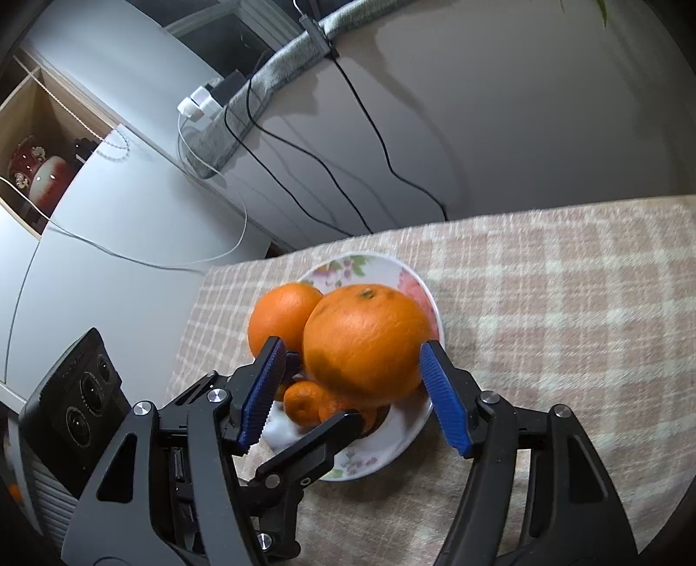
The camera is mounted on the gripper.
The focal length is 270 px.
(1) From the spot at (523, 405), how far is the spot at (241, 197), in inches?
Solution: 24.2 in
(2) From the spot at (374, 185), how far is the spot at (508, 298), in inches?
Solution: 13.0 in
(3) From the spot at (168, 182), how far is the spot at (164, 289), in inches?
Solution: 9.3 in
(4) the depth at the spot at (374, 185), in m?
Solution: 0.429 m
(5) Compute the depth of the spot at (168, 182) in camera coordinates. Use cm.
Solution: 46.6 cm
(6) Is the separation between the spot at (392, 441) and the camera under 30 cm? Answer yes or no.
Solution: yes
